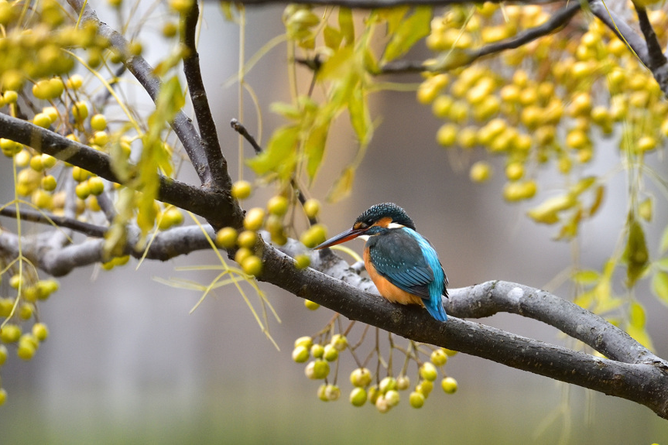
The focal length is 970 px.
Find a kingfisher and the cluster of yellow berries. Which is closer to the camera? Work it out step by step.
Kingfisher: pixel (399, 258), depth ≈ 71.0 cm
Cluster of yellow berries: pixel (555, 91), depth ≈ 87.9 cm
Compare the depths: 71.0 < 87.9
Answer: kingfisher
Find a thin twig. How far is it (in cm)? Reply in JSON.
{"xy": [28, 215], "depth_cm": 74.5}
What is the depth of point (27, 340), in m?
0.762
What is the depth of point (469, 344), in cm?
59.3
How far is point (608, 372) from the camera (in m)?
0.574
